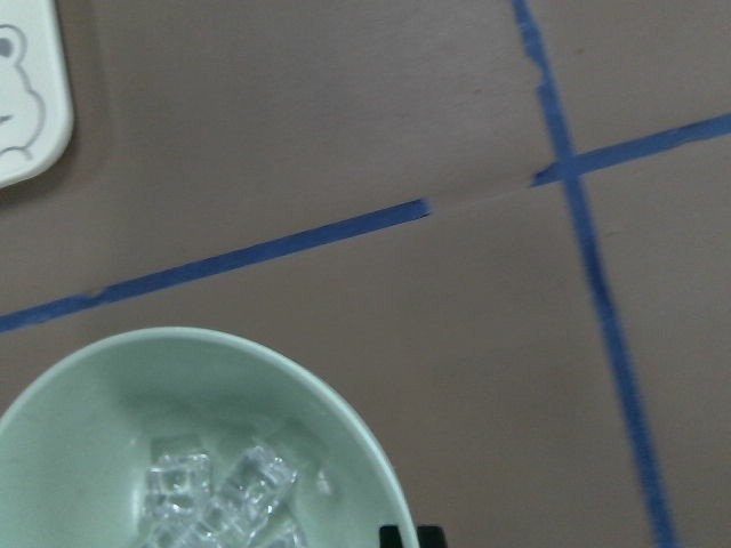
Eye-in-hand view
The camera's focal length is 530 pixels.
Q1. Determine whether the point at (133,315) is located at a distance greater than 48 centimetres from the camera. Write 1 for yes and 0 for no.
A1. 0

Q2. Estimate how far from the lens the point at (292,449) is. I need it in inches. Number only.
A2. 7.9

